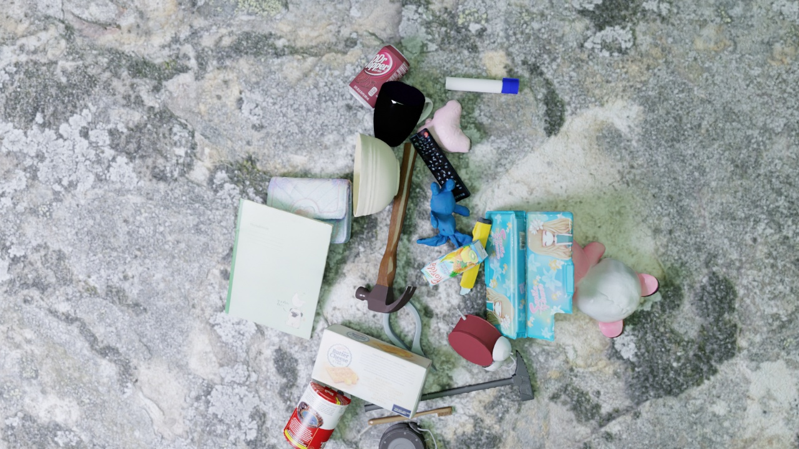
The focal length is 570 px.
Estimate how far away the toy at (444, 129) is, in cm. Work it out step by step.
Endpoints: (452, 99), (452, 152)
Physical span ≈ 9.8 cm
Span in the image = 152 - 99 = 53 px
Depth = focal length × physical span / span in the image = 570 × 9.8 / 53 = 105.4 cm
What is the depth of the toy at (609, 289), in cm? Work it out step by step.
Endpoints: (571, 247), (638, 304)
Physical span ≈ 16.1 cm
Span in the image = √((638 - 571)² + (304 - 247)²) = 88 px
Depth = focal length × physical span / span in the image = 570 × 16.1 / 88 = 104.3 cm
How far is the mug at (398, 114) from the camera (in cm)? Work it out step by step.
Endpoints: (395, 81), (395, 146)
Physical span ≈ 12.1 cm
Span in the image = 146 - 81 = 65 px
Depth = focal length × physical span / span in the image = 570 × 12.1 / 65 = 106.1 cm
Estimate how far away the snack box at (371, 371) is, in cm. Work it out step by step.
Endpoints: (319, 349), (422, 390)
Physical span ≈ 20.8 cm
Span in the image = √((422 - 319)² + (390 - 349)²) = 111 px
Depth = focal length × physical span / span in the image = 570 × 20.8 / 111 = 106.8 cm
